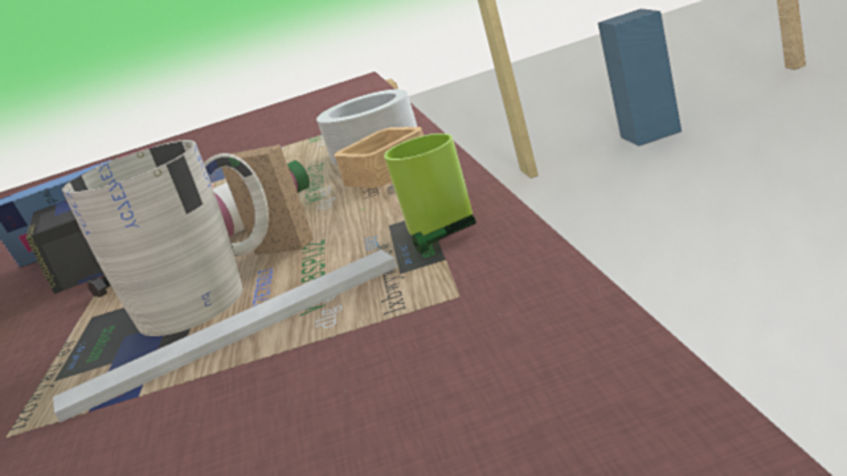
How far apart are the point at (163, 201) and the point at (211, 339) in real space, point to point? approximately 0.097 metres
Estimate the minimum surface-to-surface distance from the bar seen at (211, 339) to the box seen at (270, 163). approximately 0.089 metres
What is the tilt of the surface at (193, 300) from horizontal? approximately 84 degrees
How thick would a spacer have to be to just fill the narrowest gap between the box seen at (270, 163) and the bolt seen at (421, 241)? approximately 0.115 metres
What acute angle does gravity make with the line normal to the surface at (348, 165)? approximately 90 degrees
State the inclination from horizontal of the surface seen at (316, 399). approximately 0 degrees
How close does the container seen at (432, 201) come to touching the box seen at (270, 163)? approximately 0.088 metres
